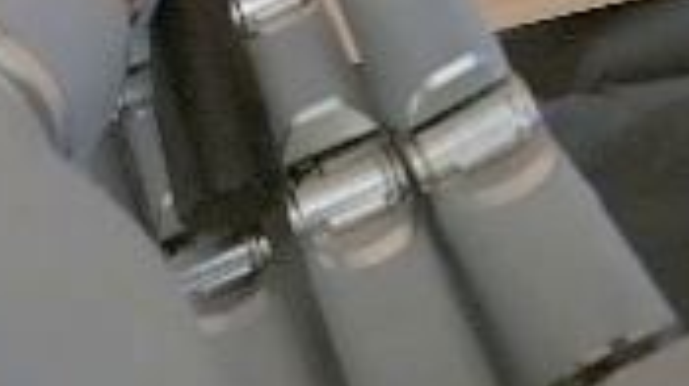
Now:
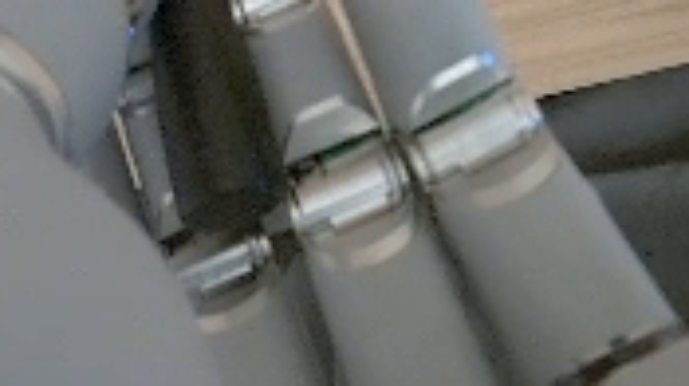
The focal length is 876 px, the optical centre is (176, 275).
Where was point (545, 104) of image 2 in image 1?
[635, 7]
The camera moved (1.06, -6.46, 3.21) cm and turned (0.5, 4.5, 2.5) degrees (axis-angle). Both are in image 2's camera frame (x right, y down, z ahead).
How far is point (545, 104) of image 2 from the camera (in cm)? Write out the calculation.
Match in image 1: (635, 7)
Lens distortion: small, but non-square pixels can throw off triangulation
Depth by eye ≈ 54.1 cm
